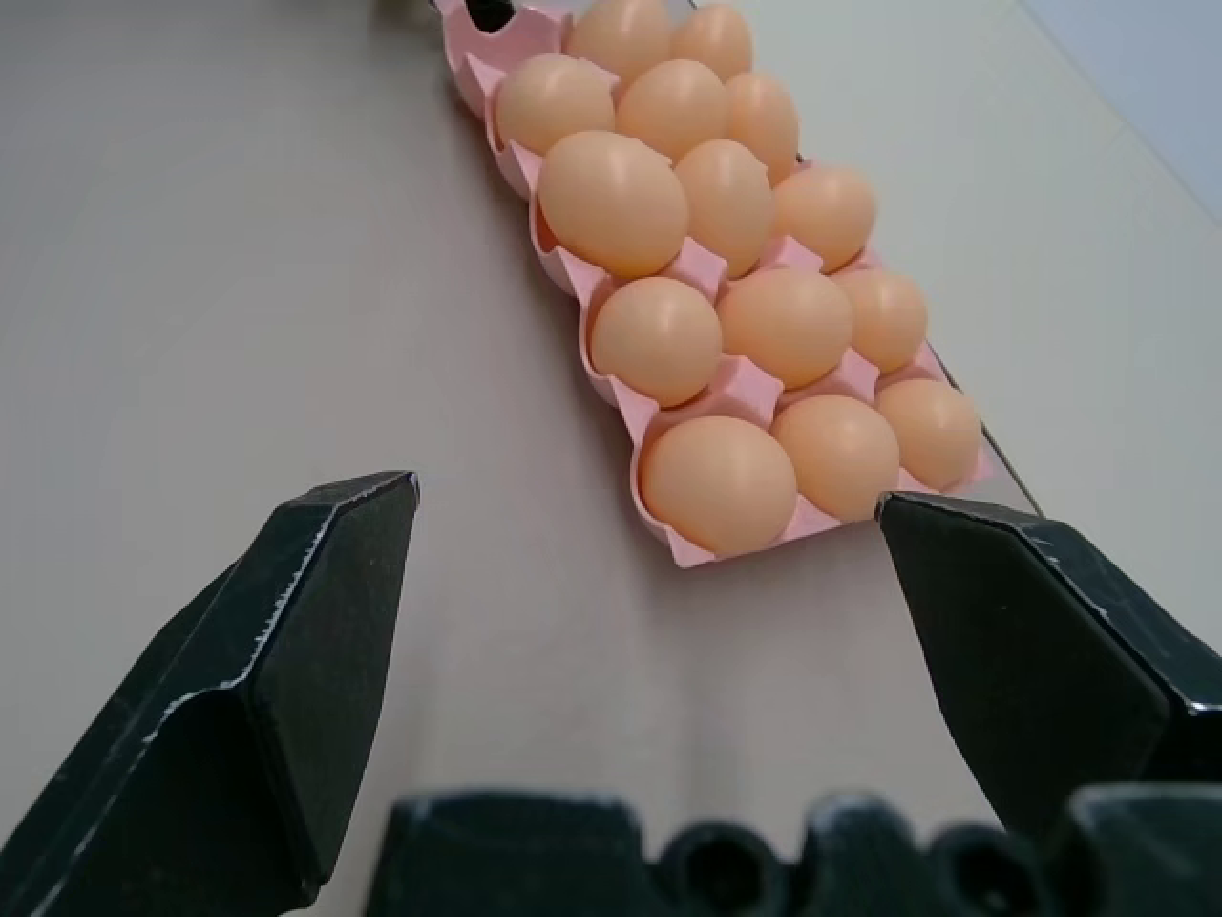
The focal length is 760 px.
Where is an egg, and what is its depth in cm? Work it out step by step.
Position in the image: (718, 482)
Opposite edges: (658, 440), (785, 525)
Size in pixels = √((785 - 658)² + (525 - 440)²) = 153 px
True size ≈ 4.2 cm
Depth = focal length × true size / size in pixels = 760 × 4.2 / 153 = 20.9 cm
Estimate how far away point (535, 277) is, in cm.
26.0
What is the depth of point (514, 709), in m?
0.180
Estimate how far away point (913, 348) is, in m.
0.263
